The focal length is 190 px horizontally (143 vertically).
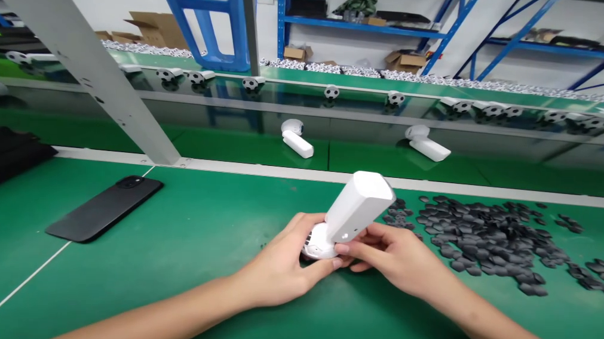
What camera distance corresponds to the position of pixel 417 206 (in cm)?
36.7

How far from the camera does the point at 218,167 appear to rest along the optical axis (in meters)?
0.386

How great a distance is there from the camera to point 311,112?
0.839 m

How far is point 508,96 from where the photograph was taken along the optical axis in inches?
70.68

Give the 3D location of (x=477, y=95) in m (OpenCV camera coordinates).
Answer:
(1.720, -0.961, 1.842)

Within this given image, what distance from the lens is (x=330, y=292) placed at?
240mm

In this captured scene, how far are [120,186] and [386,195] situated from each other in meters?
0.435

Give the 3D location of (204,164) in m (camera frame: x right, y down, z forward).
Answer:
(-0.207, -0.015, 0.398)

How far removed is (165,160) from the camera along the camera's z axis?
37.6 cm

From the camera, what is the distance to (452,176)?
1.554 feet

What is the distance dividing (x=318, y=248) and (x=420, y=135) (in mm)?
508

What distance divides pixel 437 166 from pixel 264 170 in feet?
1.581

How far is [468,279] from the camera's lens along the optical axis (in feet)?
0.890

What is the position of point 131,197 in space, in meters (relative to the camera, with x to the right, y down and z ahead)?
(-0.292, 0.063, 0.317)

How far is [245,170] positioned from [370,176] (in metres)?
0.274

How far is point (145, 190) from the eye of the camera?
0.331 m

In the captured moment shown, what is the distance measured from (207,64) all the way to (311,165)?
993 millimetres
